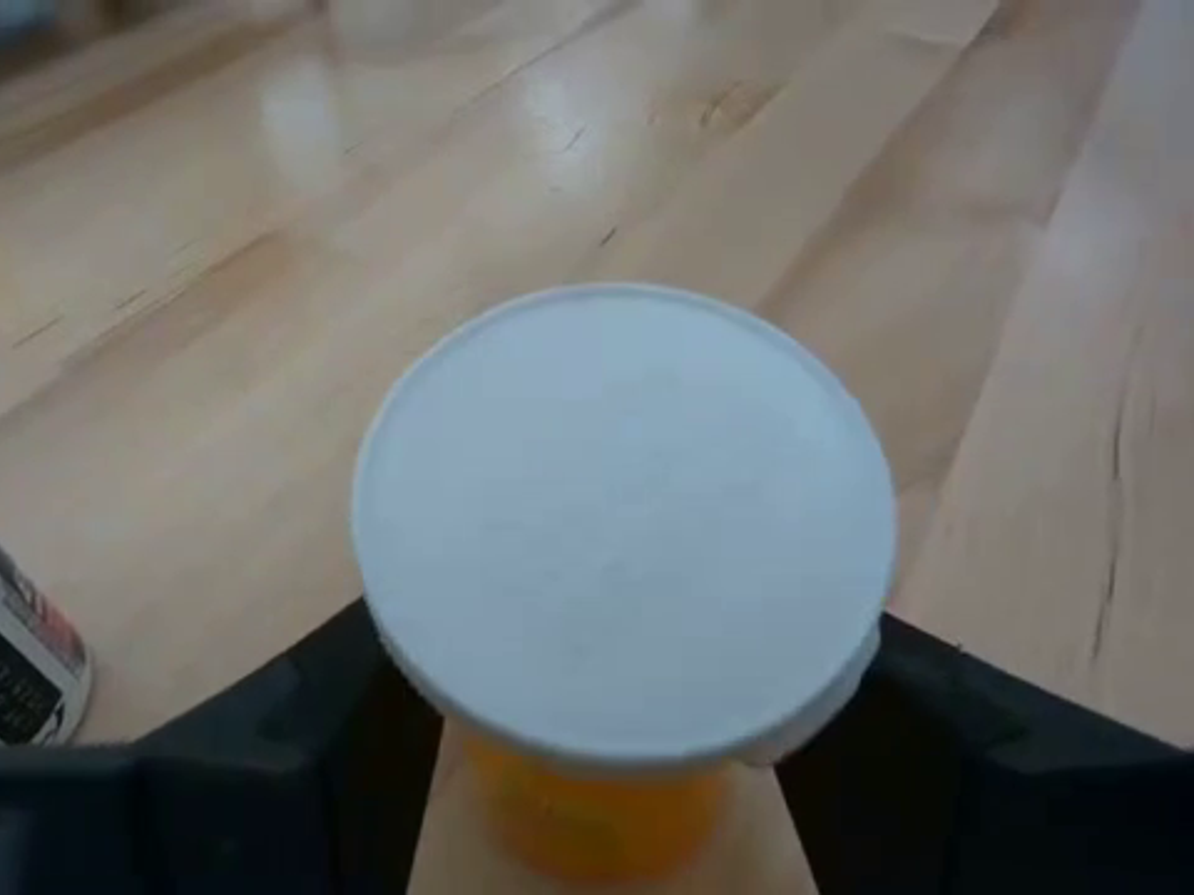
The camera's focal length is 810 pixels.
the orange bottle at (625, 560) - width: 4.2 cm.
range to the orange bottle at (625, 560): 6.1 cm.
